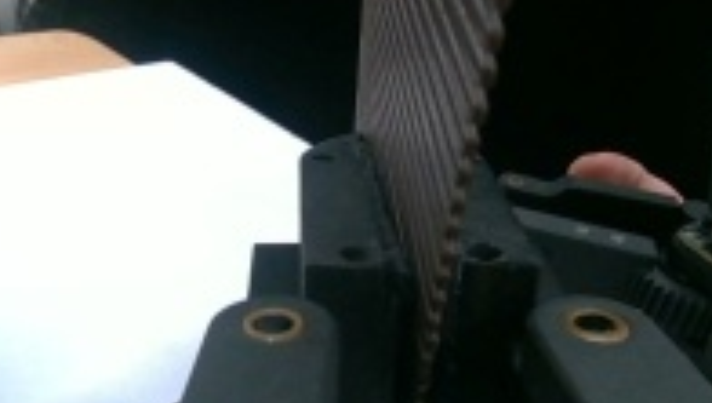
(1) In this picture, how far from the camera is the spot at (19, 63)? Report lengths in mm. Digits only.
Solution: 557
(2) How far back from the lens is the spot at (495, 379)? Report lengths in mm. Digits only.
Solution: 87
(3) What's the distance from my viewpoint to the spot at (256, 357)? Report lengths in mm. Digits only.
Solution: 71
